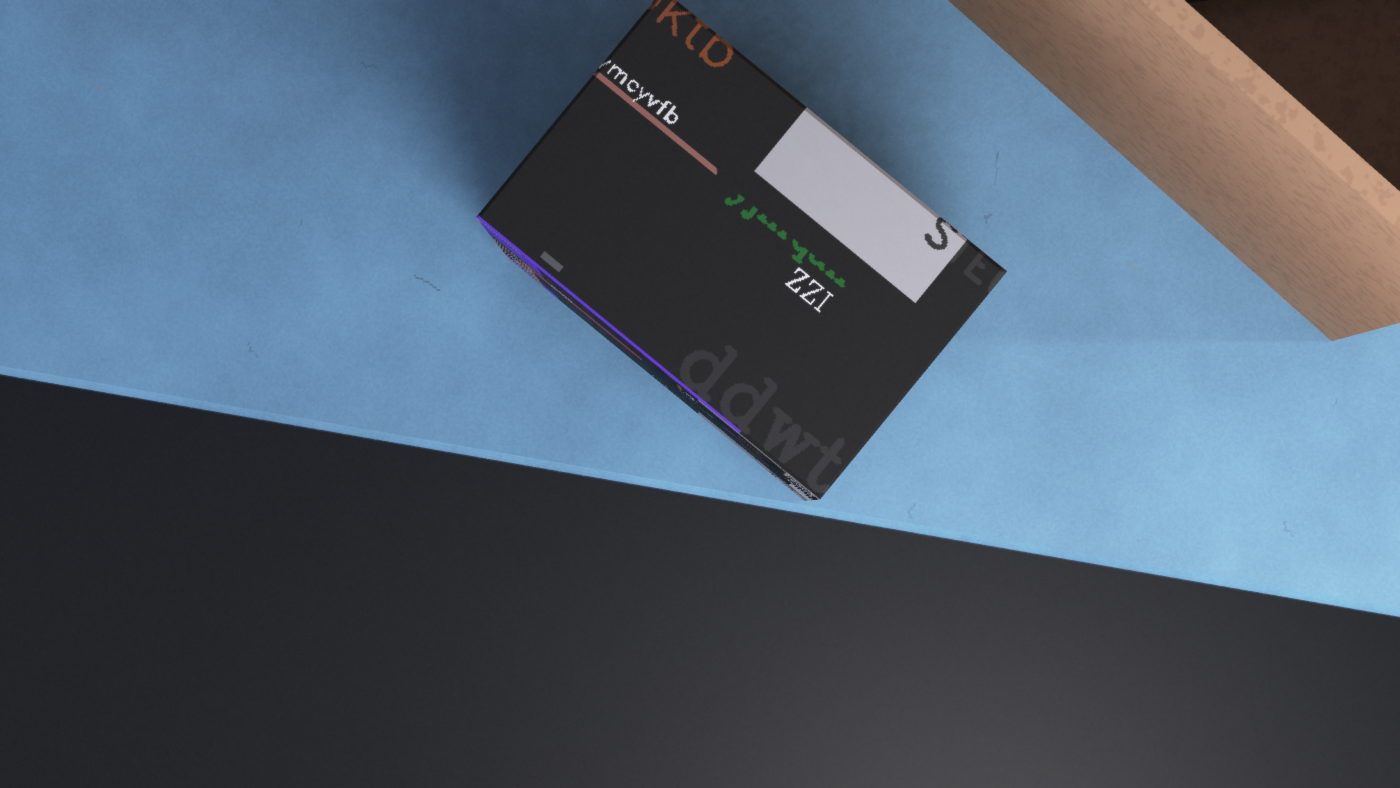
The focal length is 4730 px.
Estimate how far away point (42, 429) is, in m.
1.858
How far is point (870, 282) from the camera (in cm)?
99.1
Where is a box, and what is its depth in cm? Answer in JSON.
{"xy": [738, 248], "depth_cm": 99.1}
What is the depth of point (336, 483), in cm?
185.7
